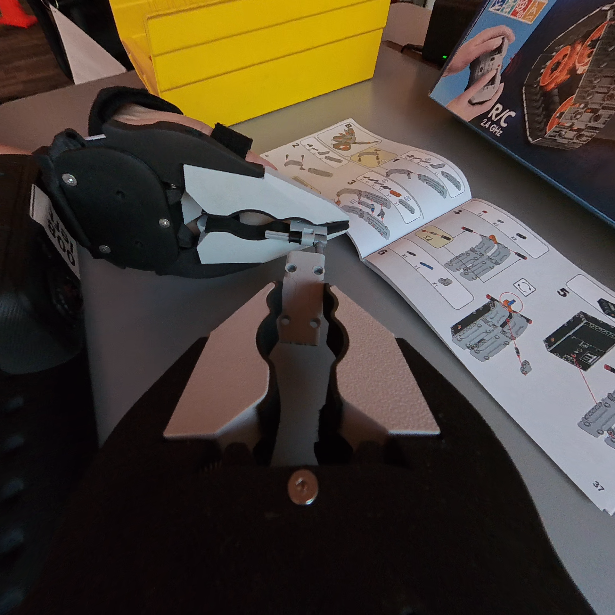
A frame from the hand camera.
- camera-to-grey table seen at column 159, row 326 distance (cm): 18.4
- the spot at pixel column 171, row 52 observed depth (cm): 23.8
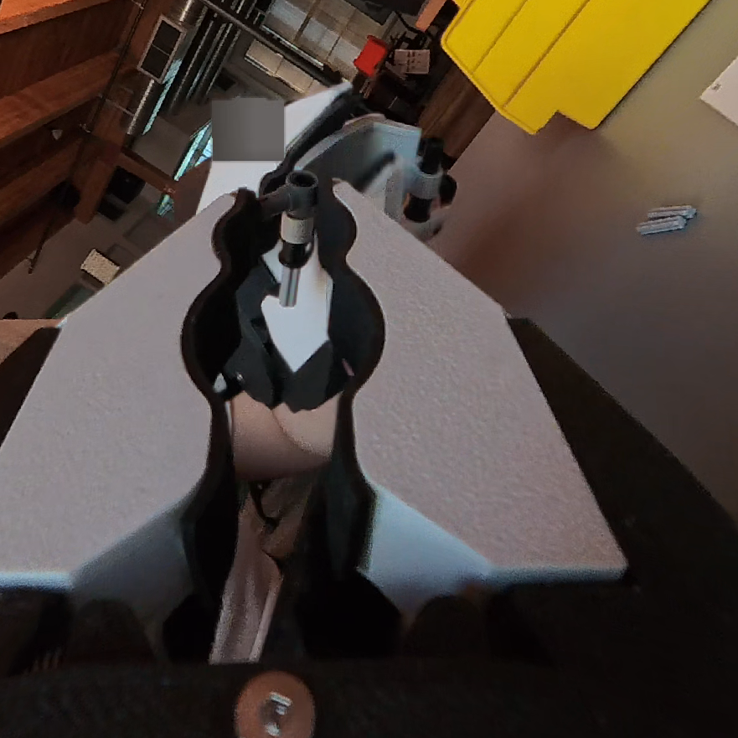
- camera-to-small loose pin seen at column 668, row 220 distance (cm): 25.6
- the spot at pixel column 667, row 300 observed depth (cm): 24.2
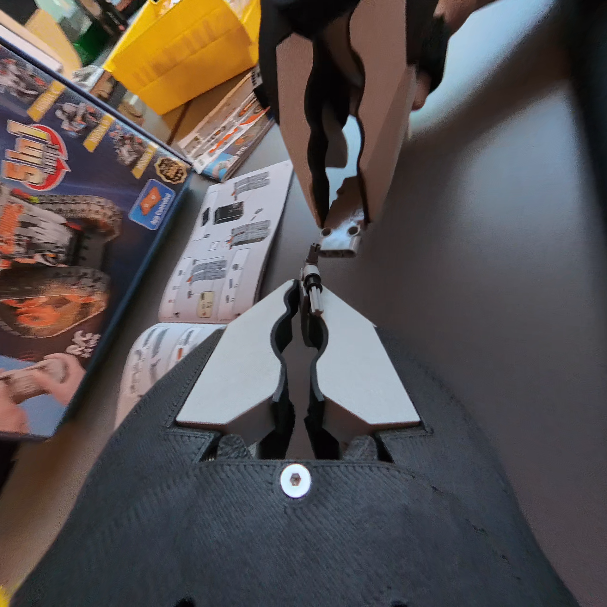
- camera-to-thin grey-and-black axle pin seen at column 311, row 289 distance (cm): 11.5
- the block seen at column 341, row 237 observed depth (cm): 13.5
